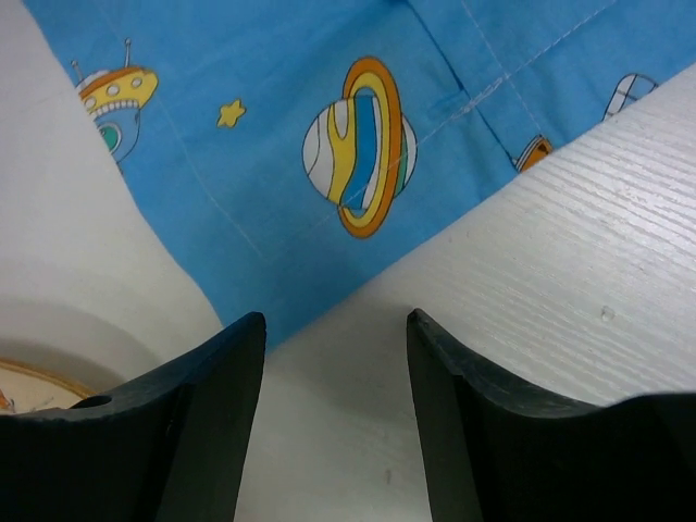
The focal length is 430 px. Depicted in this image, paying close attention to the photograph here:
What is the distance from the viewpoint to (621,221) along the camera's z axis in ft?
0.436

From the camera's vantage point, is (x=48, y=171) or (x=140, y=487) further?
(x=48, y=171)

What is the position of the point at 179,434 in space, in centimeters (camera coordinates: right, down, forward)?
(-3.1, 3.1, 7.7)

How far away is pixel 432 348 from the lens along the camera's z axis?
0.351ft

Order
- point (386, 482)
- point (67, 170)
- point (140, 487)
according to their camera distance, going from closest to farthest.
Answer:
point (140, 487) < point (386, 482) < point (67, 170)

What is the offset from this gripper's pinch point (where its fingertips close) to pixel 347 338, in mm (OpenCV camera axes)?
(4, 8, 7)

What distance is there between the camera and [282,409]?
0.165 m

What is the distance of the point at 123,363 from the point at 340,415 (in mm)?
96

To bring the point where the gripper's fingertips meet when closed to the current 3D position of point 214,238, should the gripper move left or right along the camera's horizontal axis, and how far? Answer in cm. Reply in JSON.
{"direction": "left", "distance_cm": 4.7}

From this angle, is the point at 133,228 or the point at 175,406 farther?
the point at 133,228

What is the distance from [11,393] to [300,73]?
0.586 ft

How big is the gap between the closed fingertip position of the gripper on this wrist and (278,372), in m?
0.034

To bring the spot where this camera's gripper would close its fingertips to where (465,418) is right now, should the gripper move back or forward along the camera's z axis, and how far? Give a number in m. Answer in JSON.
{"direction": "back", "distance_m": 0.074}

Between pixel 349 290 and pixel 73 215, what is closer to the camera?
pixel 349 290

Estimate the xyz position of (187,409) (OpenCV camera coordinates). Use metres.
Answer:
(-0.030, 0.027, 0.080)

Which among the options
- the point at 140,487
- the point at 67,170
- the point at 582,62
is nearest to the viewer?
the point at 140,487

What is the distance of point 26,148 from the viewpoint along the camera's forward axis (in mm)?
186

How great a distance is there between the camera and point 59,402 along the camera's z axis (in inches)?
6.82

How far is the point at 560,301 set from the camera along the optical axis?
139 mm

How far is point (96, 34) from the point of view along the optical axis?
0.565ft

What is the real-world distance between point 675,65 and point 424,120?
0.244ft

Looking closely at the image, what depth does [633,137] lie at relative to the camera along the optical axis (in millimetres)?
131

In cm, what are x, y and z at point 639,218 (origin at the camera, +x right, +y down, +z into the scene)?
(9.0, -1.4, 13.2)

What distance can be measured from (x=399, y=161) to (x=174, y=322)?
109 millimetres

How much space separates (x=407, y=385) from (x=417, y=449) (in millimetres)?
24

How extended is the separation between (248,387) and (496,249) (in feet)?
0.295

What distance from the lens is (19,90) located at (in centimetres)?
18.5
